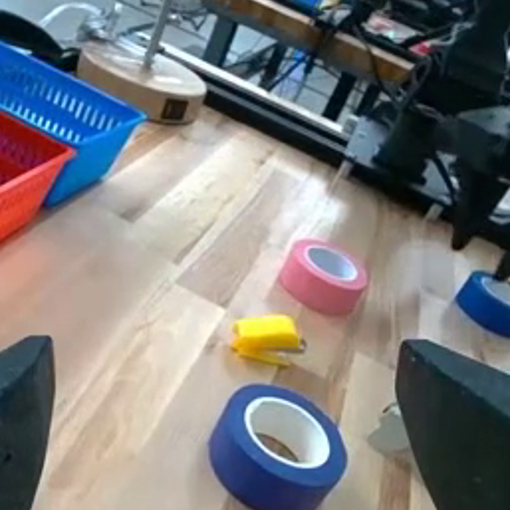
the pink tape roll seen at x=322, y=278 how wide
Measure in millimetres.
59 mm
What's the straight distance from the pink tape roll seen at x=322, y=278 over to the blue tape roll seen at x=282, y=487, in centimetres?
20.0 cm
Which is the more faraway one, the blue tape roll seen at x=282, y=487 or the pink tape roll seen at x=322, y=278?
the pink tape roll
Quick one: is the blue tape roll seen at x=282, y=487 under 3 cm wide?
no
